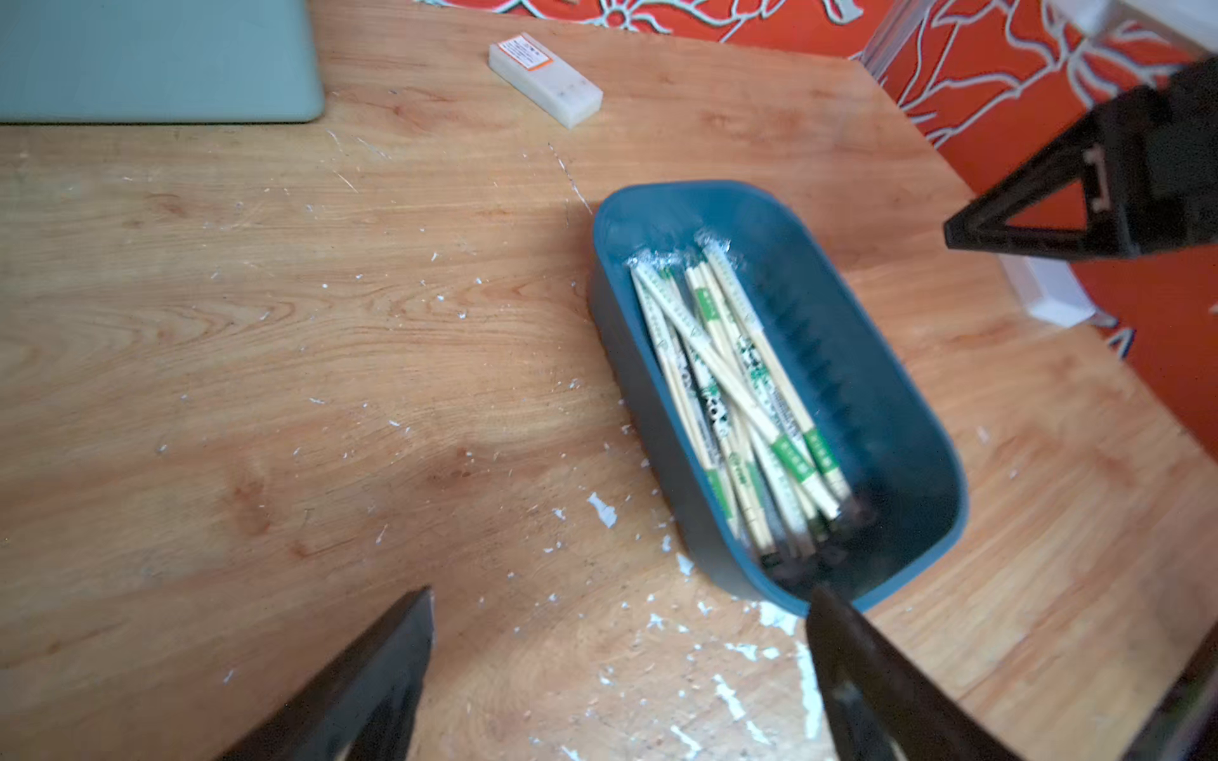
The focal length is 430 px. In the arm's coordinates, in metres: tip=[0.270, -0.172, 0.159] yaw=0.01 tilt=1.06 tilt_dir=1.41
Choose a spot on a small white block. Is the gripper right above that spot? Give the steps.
Small white block: pixel (526, 65)
Going straight down, the gripper lands at: (534, 635)
Offset right in the picture ≈ -0.053 m
Offset up in the picture ≈ 0.413 m
Picture right, in the arm's axes = (cos(yaw), sin(yaw)) = (cos(0.01), sin(0.01)) = (1.000, 0.010)
Picture up, in the arm's axes = (-sin(yaw), cos(yaw)) = (-0.010, 1.000)
Move = offset right · picture right + offset up · picture up = -0.053 · (1.000, 0.010) + 0.413 · (-0.010, 1.000) = (-0.057, 0.412) m
Goal = tip + move = (0.270, -0.172) + (-0.057, 0.412) = (0.213, 0.240) m
Distance to move = √((-0.057)² + 0.412²) = 0.416 m
Lined up (within 0.02 m)? 0.416 ≥ 0.02, so no
